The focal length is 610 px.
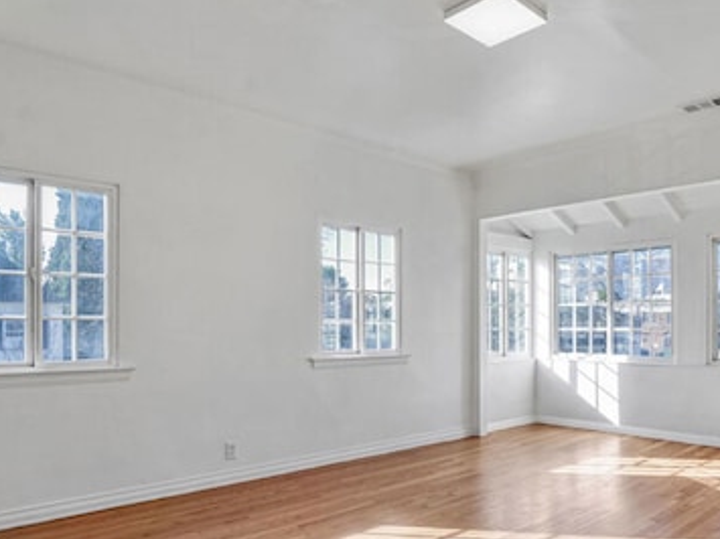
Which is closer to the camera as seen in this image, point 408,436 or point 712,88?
point 712,88

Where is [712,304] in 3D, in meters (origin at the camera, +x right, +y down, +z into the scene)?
(3.63, 0.36, 5.84)

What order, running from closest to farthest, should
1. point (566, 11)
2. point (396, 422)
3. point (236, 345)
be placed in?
point (566, 11) < point (236, 345) < point (396, 422)

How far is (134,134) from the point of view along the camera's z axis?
180 inches

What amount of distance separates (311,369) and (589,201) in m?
2.94

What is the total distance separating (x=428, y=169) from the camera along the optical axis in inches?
251

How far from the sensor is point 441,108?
15.9ft

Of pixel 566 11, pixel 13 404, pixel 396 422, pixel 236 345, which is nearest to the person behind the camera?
pixel 566 11

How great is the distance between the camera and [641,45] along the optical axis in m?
3.60

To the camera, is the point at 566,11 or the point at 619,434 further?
the point at 619,434

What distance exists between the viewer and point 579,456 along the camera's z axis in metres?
5.32

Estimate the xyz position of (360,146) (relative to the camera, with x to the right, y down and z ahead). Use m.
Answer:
(0.03, -1.11, 5.82)

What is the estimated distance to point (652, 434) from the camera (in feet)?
20.0

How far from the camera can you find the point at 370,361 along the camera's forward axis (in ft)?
18.6

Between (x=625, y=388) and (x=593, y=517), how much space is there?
321 cm

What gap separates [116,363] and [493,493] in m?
2.77

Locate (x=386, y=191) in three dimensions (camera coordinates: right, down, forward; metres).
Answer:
(0.28, -0.73, 6.00)

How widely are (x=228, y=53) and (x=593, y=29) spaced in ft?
7.27

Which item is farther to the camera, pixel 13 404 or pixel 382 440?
pixel 382 440

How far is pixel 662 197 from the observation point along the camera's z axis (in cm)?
596

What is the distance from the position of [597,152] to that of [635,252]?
66.8 inches

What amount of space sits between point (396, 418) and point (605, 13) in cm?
397

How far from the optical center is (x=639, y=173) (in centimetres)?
509
